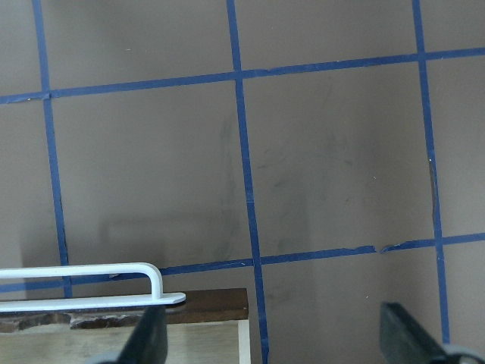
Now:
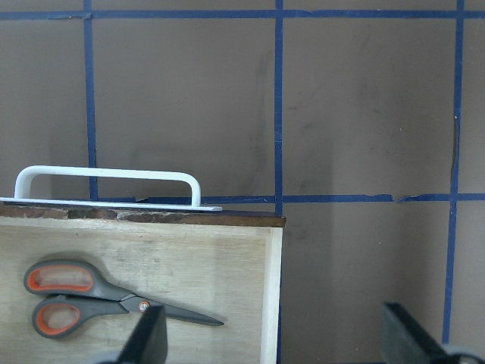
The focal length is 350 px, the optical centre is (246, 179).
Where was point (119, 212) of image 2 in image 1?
[73, 318]
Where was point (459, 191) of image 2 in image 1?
[444, 235]
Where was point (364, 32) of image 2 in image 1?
[326, 85]
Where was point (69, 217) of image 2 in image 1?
[20, 328]
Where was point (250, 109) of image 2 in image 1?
[218, 172]
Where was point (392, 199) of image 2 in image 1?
[374, 250]
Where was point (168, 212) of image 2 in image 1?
[124, 313]
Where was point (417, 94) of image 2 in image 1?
[387, 140]
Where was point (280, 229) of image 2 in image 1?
[245, 321]
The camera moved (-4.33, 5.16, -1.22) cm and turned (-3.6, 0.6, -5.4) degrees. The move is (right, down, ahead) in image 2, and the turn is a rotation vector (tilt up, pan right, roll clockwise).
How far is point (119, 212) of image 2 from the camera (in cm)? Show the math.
In image 1: (73, 318)
Lens distortion: small
Corrected for the turn = (73, 318) rotated by (3.6, -0.6, 5.4) degrees = (61, 277)
Shift in y = 277 - 212 = 65 px
Pixels from centre = 277 - 179 = 98 px
Depth = (focal length × move down - pixels from centre × move ahead) / shift = (350 × 5.16 - 98 × (-1.22)) / 65 = (1806 - (-119.56)) / 65 = 1925.56 / 65 = 29.6 cm
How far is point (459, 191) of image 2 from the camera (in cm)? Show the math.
In image 1: (444, 235)
Lens distortion: small
Corrected for the turn = (444, 235) rotated by (3.6, -0.6, 5.4) degrees = (432, 230)
Shift in y = 230 - 191 = 39 px
Pixels from centre = 230 - 179 = 51 px
Depth = (focal length × move down - pixels from centre × move ahead) / shift = (350 × 5.16 - 51 × (-1.22)) / 39 = (1806 - (-62.22)) / 39 = 1868.22 / 39 = 47.9 cm
